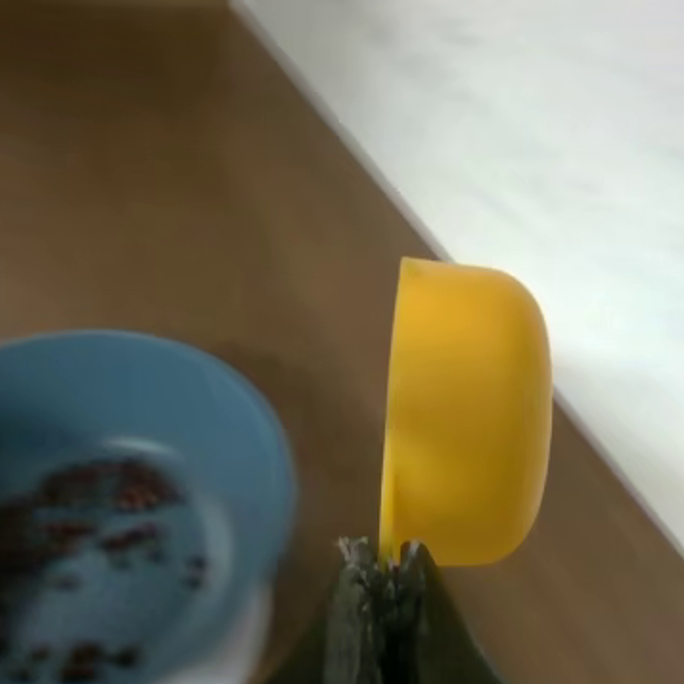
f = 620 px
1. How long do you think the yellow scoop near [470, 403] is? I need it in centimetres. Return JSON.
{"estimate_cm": 5.7}
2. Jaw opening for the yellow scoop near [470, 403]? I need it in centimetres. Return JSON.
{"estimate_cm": 3.0}
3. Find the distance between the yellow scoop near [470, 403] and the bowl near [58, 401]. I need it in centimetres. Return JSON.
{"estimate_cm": 25.9}
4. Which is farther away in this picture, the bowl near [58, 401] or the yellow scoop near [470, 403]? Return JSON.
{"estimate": "bowl"}
